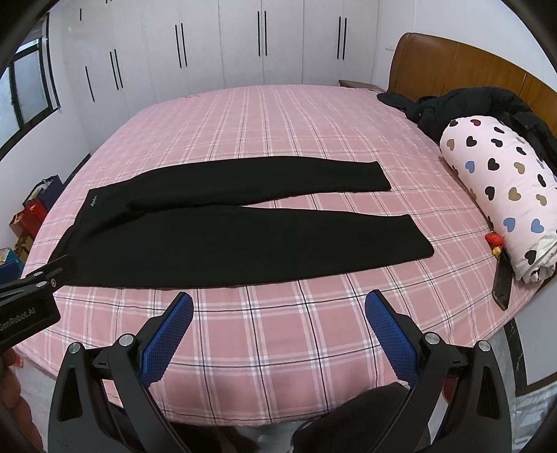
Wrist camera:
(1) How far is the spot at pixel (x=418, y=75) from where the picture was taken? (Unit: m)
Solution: About 0.954 meters from the camera.
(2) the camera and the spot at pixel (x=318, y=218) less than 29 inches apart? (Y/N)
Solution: Y
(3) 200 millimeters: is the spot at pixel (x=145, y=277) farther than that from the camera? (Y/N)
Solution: Y
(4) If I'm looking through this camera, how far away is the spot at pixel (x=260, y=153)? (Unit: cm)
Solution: That's 60.1 centimeters.
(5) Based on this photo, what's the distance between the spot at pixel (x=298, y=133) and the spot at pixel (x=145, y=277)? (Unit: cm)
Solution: roughly 64.2 centimeters
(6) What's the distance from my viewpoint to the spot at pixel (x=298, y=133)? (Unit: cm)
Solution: Approximately 69.3 centimeters.
